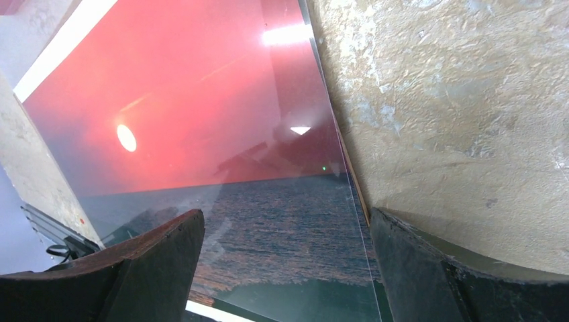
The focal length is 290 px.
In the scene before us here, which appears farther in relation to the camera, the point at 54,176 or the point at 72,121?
the point at 54,176

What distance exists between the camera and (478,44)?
100 mm

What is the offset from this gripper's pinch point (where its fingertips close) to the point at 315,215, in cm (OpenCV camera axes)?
(1.6, 0.3, 2.1)

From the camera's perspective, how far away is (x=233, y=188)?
19.8 centimetres

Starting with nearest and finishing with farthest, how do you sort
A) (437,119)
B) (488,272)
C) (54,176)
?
(488,272)
(437,119)
(54,176)

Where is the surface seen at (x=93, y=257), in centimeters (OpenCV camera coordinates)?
(-5.7, 2.7, 8.4)

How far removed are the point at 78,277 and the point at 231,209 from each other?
0.486ft

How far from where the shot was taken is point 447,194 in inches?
5.00

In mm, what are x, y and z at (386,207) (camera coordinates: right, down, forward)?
(48, 21, 146)

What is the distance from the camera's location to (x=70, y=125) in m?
0.304

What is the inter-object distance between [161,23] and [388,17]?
132 millimetres

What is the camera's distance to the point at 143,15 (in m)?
0.179

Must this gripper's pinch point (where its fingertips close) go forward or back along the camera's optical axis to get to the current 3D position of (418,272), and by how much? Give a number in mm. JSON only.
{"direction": "back", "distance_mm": 55}

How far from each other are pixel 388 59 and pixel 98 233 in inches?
17.69

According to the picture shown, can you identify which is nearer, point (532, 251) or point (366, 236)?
point (532, 251)

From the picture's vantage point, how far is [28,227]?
629 millimetres

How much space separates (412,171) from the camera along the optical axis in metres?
0.131

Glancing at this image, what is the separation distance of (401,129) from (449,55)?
33 mm

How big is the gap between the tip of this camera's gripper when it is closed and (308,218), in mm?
28

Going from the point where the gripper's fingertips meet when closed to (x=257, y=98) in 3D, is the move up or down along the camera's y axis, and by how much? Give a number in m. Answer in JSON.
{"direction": "up", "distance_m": 0.061}

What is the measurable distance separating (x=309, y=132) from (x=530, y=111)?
3.45 inches

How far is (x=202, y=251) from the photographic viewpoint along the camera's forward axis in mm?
259

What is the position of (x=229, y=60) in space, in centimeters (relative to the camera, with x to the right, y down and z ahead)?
(-3.3, -5.6, 15.6)

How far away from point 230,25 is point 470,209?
14.2 cm

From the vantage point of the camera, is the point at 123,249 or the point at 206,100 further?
the point at 206,100

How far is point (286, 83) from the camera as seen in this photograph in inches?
5.64

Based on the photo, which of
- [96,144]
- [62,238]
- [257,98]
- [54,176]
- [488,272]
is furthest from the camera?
[62,238]
